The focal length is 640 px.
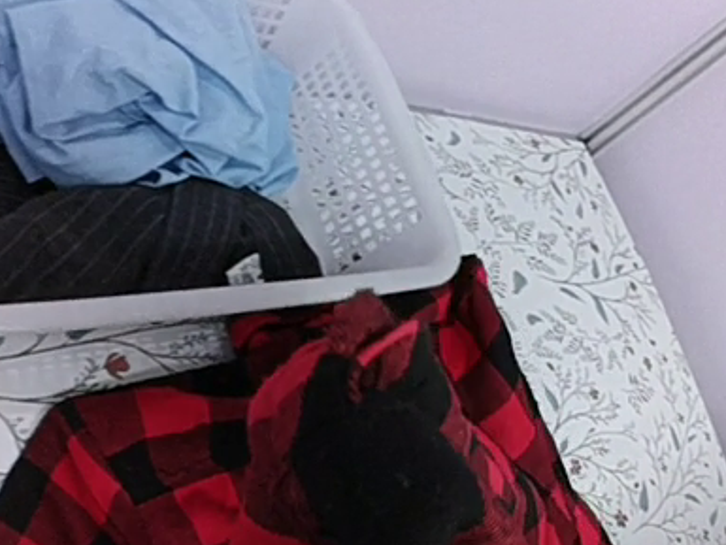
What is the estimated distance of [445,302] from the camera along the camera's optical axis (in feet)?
1.58

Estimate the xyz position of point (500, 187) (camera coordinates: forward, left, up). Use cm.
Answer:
(66.4, -14.5, 9.0)

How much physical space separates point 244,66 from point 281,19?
4.93 inches

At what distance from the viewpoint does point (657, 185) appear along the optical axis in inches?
31.94

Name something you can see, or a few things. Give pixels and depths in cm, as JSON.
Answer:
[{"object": "dark striped cloth", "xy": [93, 236], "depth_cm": 30.9}]

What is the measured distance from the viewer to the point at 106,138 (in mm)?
328

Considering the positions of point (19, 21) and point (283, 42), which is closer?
point (19, 21)

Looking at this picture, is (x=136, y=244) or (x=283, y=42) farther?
(x=283, y=42)

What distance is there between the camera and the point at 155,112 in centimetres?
34.2

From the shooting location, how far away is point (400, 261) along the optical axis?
0.42m

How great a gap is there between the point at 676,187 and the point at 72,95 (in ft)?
2.47

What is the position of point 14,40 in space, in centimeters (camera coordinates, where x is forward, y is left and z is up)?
(29.5, 18.7, 12.3)

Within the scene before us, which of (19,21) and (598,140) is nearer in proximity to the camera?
(19,21)

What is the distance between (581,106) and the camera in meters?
0.80

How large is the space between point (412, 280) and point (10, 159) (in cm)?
24.5

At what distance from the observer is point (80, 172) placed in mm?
323

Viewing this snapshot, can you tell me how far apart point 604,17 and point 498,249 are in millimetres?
284

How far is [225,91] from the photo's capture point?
0.36 m
